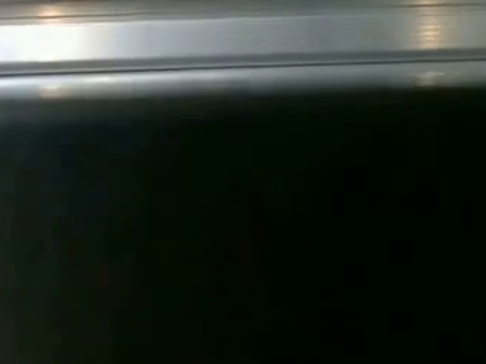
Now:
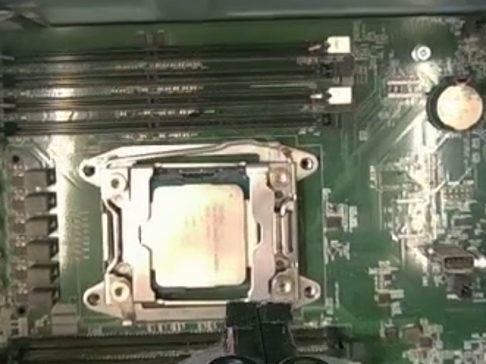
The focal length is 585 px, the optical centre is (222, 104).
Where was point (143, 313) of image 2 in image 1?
out of view
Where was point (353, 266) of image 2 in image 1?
out of view
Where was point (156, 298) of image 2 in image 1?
out of view
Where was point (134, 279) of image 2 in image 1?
out of view
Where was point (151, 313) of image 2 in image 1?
out of view
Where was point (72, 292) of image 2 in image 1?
out of view
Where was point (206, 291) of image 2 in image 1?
out of view
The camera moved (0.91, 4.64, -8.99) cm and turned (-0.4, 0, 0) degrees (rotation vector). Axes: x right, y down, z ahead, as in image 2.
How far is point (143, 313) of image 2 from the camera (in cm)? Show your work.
Same point in image 1: out of view, so can't triangulate
Depth ≈ 25.2 cm
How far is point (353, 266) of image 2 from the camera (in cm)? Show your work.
Same point in image 1: out of view, so can't triangulate
Depth ≈ 25.5 cm
